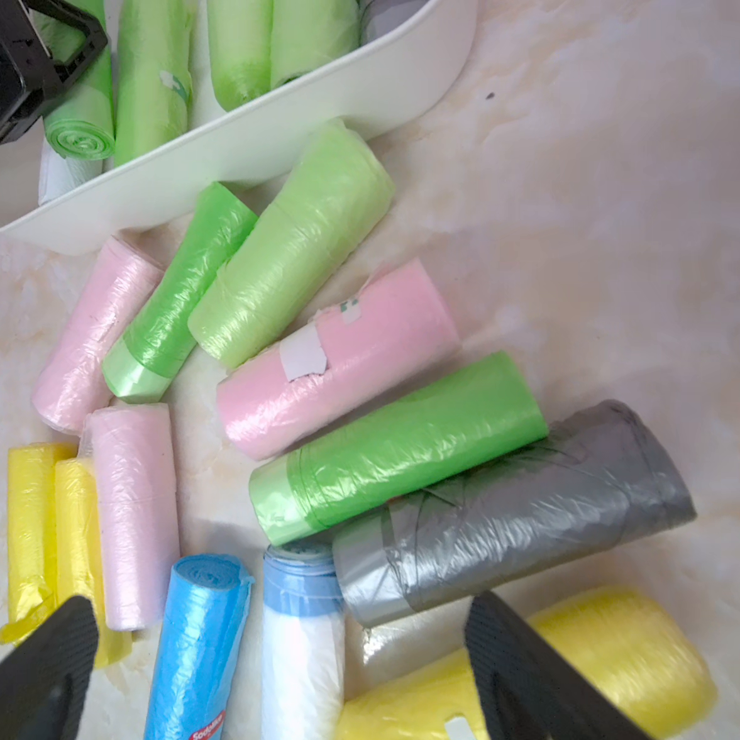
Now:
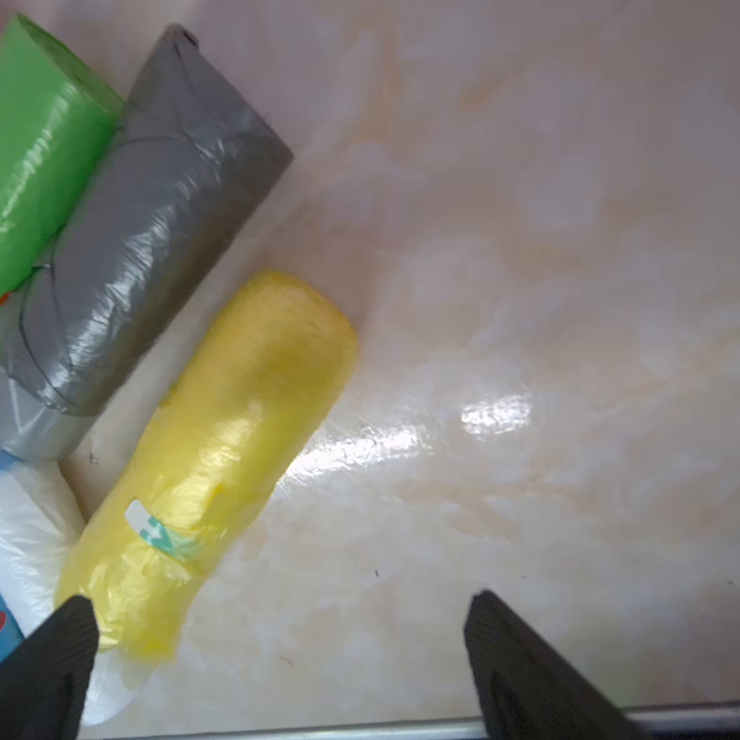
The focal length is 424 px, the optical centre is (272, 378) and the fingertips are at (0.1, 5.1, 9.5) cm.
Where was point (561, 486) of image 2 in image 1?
out of view
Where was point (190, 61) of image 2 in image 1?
[645, 441]
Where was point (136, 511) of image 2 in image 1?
[459, 727]
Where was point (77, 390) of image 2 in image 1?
[428, 592]
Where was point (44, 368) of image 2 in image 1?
[419, 567]
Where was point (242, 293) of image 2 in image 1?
[617, 605]
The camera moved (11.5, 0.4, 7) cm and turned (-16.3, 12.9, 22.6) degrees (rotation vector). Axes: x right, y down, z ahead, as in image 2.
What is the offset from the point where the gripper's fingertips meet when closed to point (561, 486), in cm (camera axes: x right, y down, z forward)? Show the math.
Same point in image 1: out of view, so can't triangulate
Depth ~ 16.3 cm
Right of the camera ~ 11.1 cm
Down from the camera ~ 3.9 cm
Offset = (right, down, depth) - fingertips = (11.1, 3.9, 16.3) - (0.1, 5.1, 9.5) = (11.0, -1.2, 6.8) cm
Would the fingertips close on that exact spot? no
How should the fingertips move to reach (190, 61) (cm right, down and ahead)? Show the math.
Same point in image 1: (645, 441)
Lens distortion: small
Corrected for the turn = (645, 441) rotated by (16.3, -12.9, -22.6) degrees = (488, 206)
Shift in x = 488 - 190 = 298 px
Pixels from centre = 488 - 272 = 216 px
Depth = (focal length * move right - pixels from centre * move ahead) / shift = (424 * 11.5 - 216 * 7) / 298 = (4876 - 1512) / 298 = 3364 / 298 = 11.3 cm
Right of the camera ~ -2.2 cm
Down from the camera ~ -7.9 cm
Offset = (right, down, depth) - fingertips = (-2.2, -7.9, 11.3) - (0.1, 5.1, 9.5) = (-2.3, -13.0, 1.8) cm
Would the fingertips close on that exact spot? no
